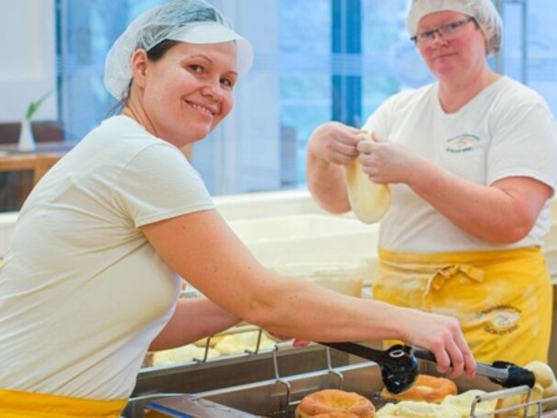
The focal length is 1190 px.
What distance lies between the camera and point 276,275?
1887 millimetres

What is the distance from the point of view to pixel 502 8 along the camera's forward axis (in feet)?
16.9

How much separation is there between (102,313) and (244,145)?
12.3 feet

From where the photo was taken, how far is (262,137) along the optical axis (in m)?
5.71

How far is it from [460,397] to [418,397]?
81 mm

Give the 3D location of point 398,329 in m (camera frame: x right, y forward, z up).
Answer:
(0.19, 1.85, -0.19)

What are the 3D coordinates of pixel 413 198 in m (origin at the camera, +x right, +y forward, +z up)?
(0.35, 3.05, 0.03)

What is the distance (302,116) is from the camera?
5.86 meters

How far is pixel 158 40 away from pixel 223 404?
0.70 metres

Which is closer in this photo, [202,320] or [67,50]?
[202,320]

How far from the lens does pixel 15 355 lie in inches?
74.8

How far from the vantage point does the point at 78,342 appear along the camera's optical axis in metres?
1.88

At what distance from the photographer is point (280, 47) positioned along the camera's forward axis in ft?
18.7

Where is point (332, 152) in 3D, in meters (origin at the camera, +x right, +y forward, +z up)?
(0.14, 3.09, 0.15)

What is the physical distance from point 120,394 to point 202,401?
231mm

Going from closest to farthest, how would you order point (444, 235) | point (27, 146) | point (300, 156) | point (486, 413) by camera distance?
point (486, 413), point (444, 235), point (27, 146), point (300, 156)

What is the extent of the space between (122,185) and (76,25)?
3.36 meters

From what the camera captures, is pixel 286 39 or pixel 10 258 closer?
pixel 10 258

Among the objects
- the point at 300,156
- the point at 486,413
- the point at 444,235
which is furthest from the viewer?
the point at 300,156

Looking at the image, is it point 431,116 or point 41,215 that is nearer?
point 41,215

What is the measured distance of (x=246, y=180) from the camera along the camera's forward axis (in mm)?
5543

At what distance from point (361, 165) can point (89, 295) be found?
127 cm

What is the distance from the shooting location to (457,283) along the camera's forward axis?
119 inches
